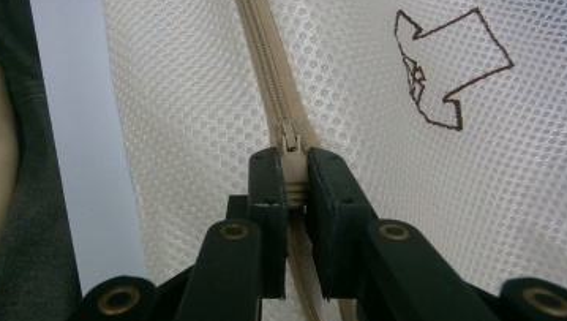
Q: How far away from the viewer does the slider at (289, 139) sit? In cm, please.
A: 9.7 centimeters.
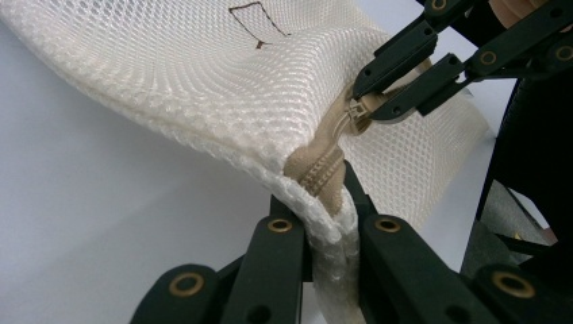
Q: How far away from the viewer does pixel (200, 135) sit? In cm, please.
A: 8.1 centimeters.
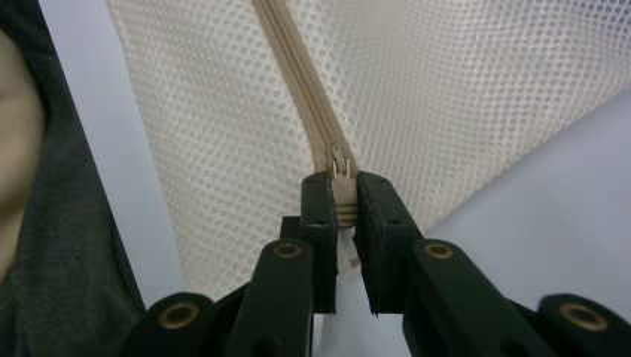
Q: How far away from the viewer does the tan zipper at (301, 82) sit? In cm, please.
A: 11.0 centimeters.
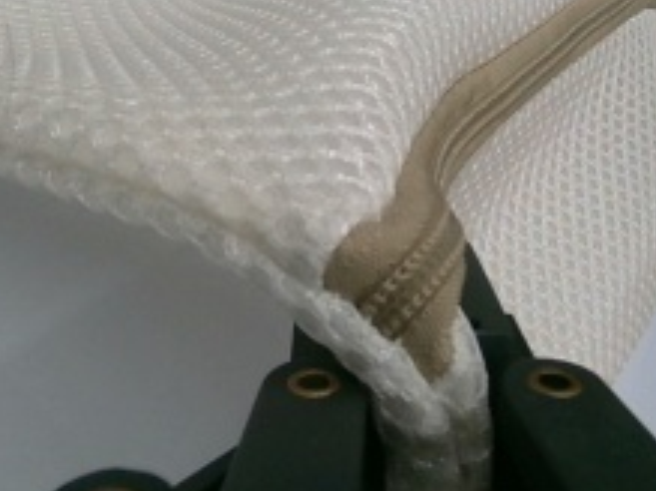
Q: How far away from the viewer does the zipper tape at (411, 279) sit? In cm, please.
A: 7.6 centimeters.
